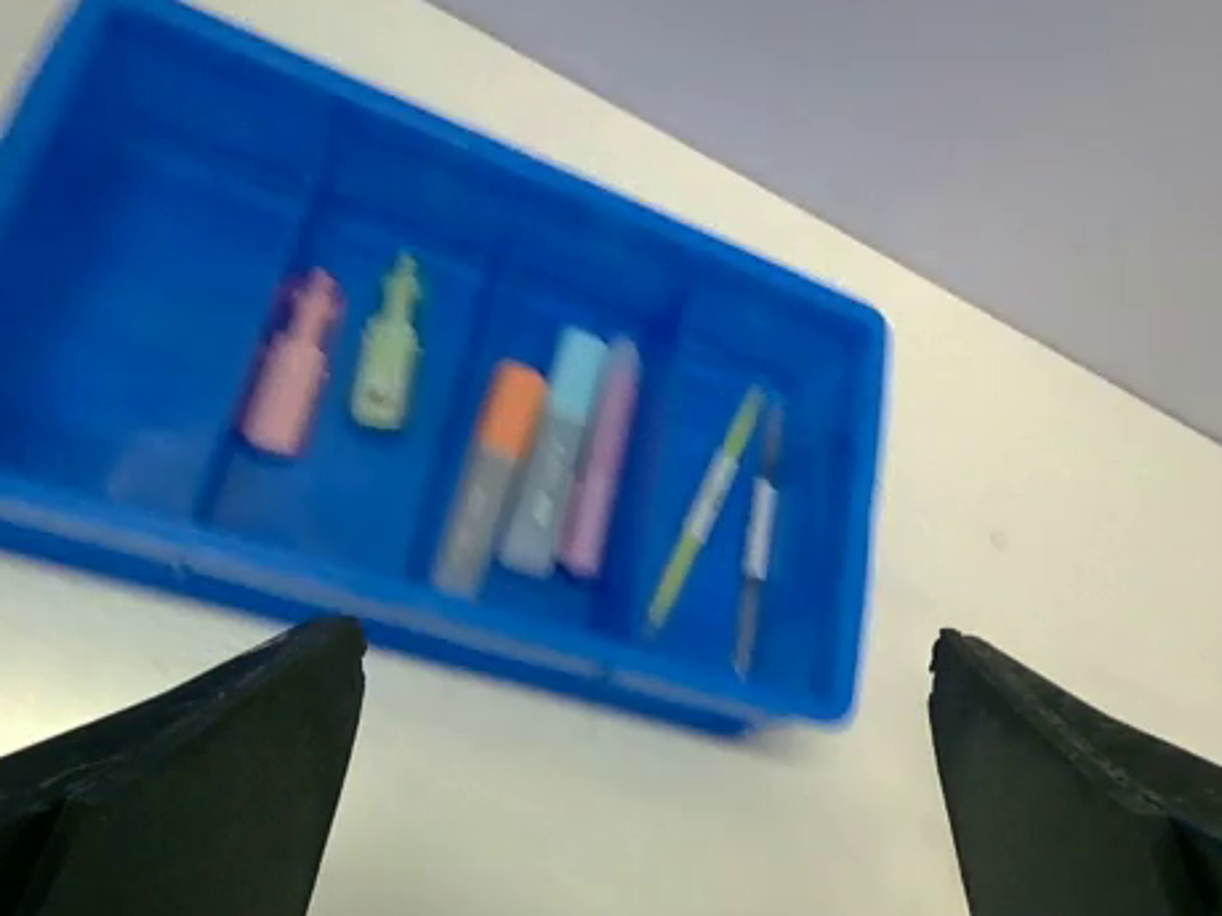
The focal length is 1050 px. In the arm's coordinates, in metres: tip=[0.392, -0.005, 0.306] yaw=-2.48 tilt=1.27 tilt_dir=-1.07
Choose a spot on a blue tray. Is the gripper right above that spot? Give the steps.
Blue tray: pixel (97, 283)
Going straight down, the gripper lands at: (332, 809)
Offset right in the picture: about -0.114 m
Offset up in the picture: about 0.195 m
Picture right, in the arm's axes = (cos(yaw), sin(yaw)) = (cos(-2.48), sin(-2.48)) = (-0.789, -0.614)
Picture up, in the arm's axes = (-sin(yaw), cos(yaw)) = (0.614, -0.789)
Move = offset right * picture right + offset up * picture up = -0.114 * (-0.789, -0.614) + 0.195 * (0.614, -0.789) = (0.210, -0.084) m
Target = tip + move = (0.392, -0.005) + (0.210, -0.084) = (0.602, -0.089) m
Distance to move = sqrt(0.210^2 + (-0.084)^2) = 0.226 m
Lined up (within 0.02 m)? 0.226 >= 0.02, so no
